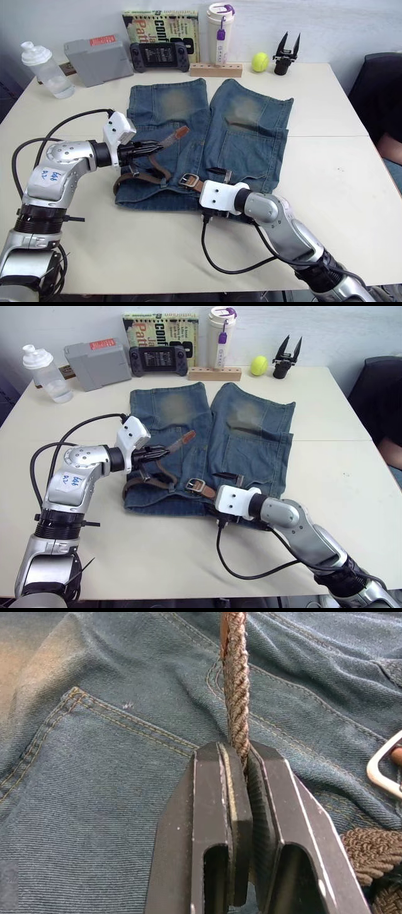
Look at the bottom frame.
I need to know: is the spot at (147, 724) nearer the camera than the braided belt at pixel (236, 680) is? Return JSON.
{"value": false}
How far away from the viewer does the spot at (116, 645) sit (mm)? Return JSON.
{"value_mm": 233}
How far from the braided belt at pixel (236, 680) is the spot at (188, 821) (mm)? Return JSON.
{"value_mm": 45}
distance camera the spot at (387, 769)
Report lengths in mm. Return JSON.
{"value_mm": 149}
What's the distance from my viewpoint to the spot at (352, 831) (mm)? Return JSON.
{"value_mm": 132}
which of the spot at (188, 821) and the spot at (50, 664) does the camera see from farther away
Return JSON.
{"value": "spot at (50, 664)"}
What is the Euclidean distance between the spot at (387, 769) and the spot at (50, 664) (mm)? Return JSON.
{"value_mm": 245}
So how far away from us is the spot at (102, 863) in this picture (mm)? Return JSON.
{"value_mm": 150}
